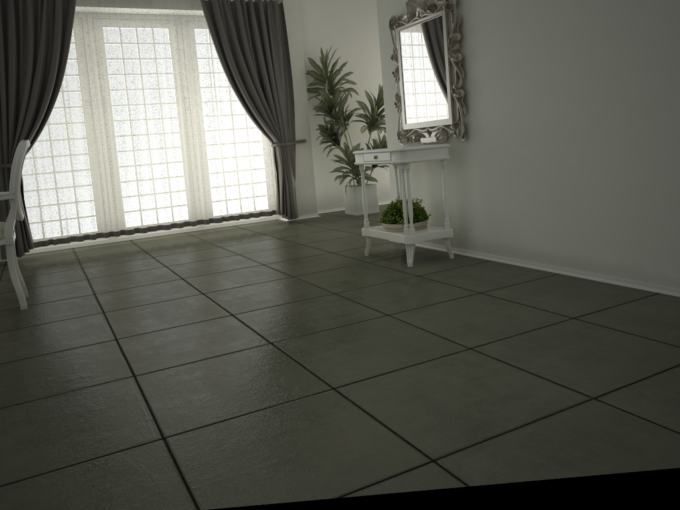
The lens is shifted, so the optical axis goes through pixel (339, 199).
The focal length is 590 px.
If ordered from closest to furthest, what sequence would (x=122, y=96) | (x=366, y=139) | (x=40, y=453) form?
1. (x=40, y=453)
2. (x=122, y=96)
3. (x=366, y=139)

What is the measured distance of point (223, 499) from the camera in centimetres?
145

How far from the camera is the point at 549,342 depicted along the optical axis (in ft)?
7.65

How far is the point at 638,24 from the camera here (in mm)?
2848

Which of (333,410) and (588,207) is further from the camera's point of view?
(588,207)

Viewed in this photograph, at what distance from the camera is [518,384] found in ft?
6.48

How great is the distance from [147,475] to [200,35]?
5.68 metres

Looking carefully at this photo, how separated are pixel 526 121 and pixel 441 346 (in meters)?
1.74

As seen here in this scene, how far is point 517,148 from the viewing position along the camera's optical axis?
12.0 feet

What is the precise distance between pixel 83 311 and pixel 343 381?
2.06 m

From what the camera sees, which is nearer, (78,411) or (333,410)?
(333,410)

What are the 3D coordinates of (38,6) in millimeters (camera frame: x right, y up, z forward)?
(-2919, 1867, 5683)

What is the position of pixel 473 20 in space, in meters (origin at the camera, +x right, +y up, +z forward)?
(0.88, 1.18, 3.88)

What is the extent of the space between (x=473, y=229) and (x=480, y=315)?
1426mm

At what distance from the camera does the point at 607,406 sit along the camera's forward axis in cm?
176

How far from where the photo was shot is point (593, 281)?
319 centimetres

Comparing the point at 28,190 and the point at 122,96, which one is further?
the point at 122,96

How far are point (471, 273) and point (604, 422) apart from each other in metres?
1.95

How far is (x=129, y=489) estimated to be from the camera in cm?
153

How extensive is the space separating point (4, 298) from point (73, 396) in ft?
7.42

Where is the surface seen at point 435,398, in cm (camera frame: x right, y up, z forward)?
(31, -65, 192)

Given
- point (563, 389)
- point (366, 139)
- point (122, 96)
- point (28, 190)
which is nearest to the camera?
point (563, 389)

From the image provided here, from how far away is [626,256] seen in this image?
306 cm
